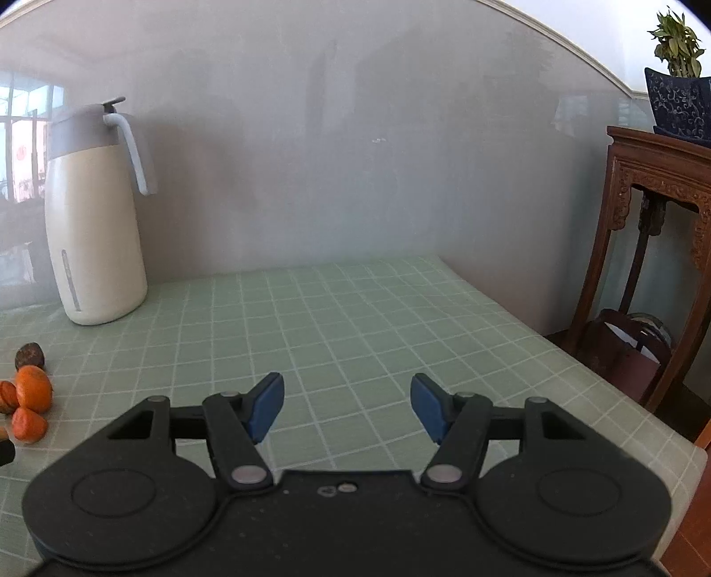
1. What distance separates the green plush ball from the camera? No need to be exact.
This image doesn't seem to have a green plush ball in it.
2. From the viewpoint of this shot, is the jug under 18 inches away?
yep
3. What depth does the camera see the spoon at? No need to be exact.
I can't see the spoon here.
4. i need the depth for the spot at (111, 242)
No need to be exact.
12 inches
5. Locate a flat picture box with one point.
There isn't a flat picture box in this view.
